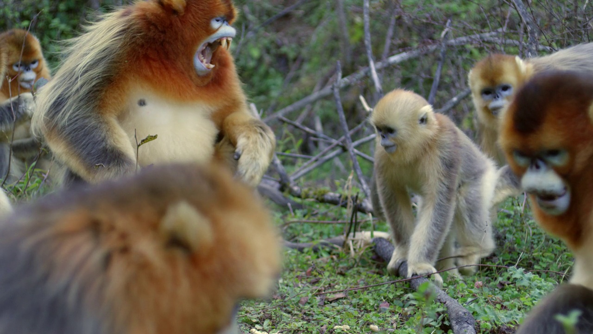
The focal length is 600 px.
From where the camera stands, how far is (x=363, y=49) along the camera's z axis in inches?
307

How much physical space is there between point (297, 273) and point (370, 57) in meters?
2.35

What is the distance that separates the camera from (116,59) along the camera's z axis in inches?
130

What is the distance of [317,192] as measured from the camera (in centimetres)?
539

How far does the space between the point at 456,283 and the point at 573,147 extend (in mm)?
1651

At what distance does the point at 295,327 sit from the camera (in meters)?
3.07

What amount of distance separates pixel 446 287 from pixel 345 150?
238 cm

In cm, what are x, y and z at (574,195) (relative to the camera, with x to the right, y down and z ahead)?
(101, 10, 219)

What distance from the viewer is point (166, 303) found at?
1.43 metres

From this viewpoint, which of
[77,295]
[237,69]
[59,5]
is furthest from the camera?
[59,5]

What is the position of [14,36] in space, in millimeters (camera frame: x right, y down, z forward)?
(-2503, -1154, 5348)

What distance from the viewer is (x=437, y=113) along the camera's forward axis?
14.2 ft

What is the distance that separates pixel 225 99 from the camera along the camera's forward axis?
3.77m

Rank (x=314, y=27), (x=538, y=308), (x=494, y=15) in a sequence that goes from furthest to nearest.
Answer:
1. (x=314, y=27)
2. (x=494, y=15)
3. (x=538, y=308)

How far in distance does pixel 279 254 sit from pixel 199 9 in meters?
2.19

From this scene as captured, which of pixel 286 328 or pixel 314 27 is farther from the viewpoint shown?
pixel 314 27

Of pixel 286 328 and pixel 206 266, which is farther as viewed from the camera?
pixel 286 328

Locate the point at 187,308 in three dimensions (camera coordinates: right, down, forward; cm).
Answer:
(-26, 34, 145)

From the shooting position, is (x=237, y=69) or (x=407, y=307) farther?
(x=237, y=69)

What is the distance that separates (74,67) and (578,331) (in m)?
2.88

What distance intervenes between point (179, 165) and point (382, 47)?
20.5ft

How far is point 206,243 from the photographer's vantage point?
1.43 metres

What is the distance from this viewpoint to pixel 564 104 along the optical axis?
214cm
